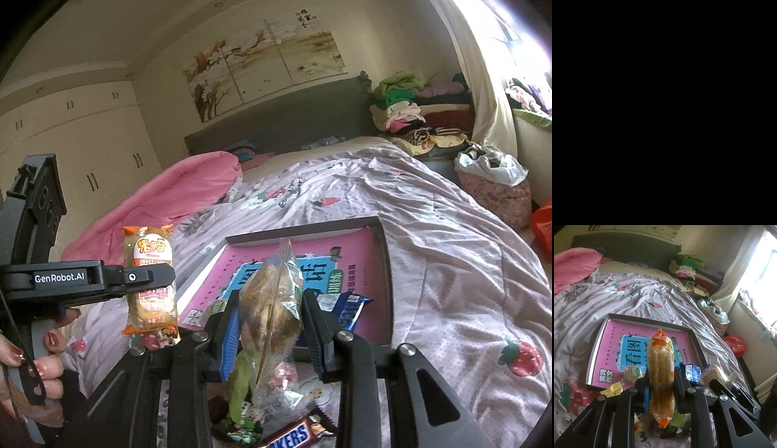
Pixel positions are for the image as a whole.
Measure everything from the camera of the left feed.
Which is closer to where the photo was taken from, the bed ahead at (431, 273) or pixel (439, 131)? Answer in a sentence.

Of pixel (439, 131) and the bed ahead at (431, 273), the one nearer the lens is the bed ahead at (431, 273).

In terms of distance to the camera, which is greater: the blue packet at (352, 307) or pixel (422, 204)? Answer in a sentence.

From the camera's viewpoint, the farther of the blue packet at (352, 307) and pixel (422, 204) is pixel (422, 204).

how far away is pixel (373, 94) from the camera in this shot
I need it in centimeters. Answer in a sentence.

The depth of pixel (373, 94) is 142.3 cm.

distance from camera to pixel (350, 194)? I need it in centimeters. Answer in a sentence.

Measured from the camera, pixel (350, 194) is 51.2 cm away.

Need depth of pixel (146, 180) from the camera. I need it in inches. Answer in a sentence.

From the lens, pixel (146, 180) is about 95.3 in away.

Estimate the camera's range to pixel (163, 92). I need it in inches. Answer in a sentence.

The depth of pixel (163, 92) is 82.2 in.

